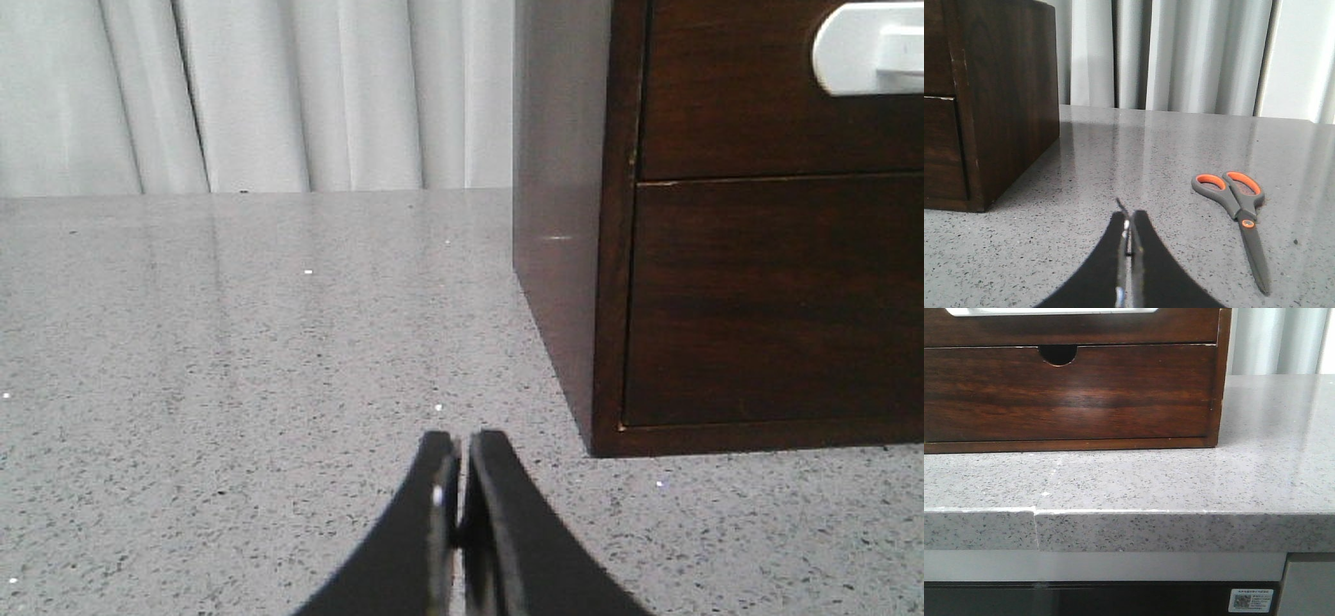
what depth is the scissors near <1239, 215> at
=> 12.4 inches.
How far does point <951, 91> sit from the scissors near <1239, 215>?
=> 11.3 inches.
how far away is point <1259, 29> from the camera in this shot
=> 26.1 inches.
At what distance from the camera does point <1042, 158> appear?
=> 17.5 inches.
